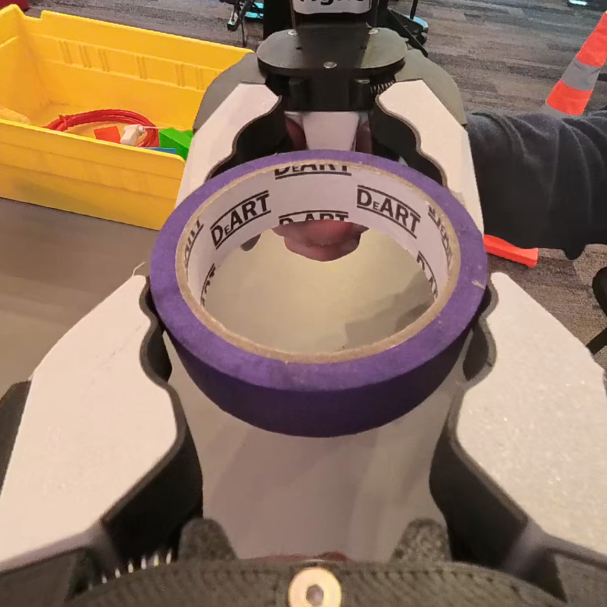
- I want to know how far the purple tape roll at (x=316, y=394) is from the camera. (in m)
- 0.093 meters or so.
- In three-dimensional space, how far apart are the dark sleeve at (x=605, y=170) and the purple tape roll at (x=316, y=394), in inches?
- They're about 14.4 inches apart.
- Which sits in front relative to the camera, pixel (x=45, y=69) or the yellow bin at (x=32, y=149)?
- The yellow bin at (x=32, y=149), it seems.
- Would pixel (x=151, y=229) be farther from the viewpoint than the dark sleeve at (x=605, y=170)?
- Yes.
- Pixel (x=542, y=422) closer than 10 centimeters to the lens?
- Yes.
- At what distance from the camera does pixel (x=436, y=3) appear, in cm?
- Roughly 305.3 centimeters.
